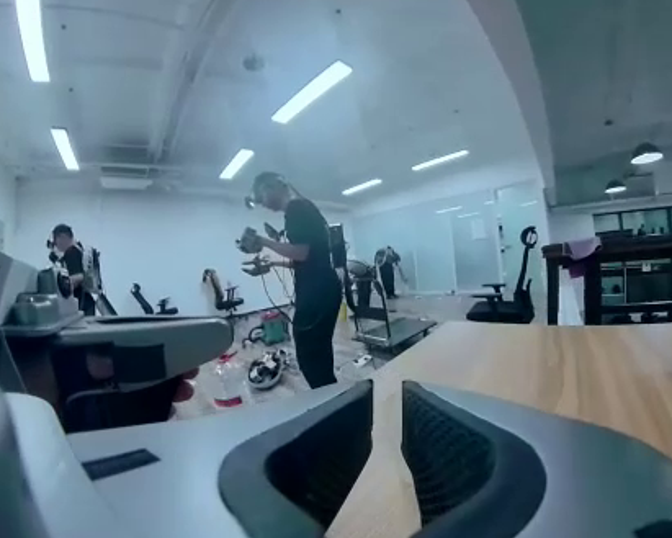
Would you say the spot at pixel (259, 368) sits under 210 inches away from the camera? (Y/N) Y
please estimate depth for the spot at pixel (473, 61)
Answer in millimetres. 2442 millimetres
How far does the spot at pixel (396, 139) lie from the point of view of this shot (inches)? 183.5 inches
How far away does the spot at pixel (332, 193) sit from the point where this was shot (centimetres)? 626.7 centimetres
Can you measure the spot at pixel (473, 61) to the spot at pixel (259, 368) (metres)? 4.613 metres
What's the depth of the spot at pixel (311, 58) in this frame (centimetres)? 258.6 centimetres
